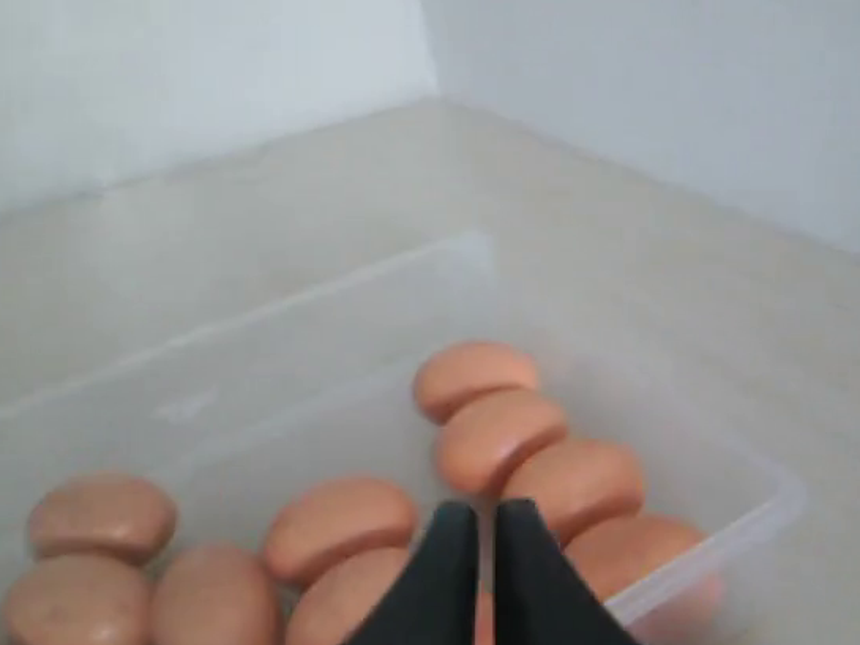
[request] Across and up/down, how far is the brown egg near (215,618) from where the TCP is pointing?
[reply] 9.2 cm left, 10.7 cm down
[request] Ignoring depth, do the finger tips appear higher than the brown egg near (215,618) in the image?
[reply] yes
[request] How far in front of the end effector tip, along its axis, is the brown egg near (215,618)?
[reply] 11.5 cm
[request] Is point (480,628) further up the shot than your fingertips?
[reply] no
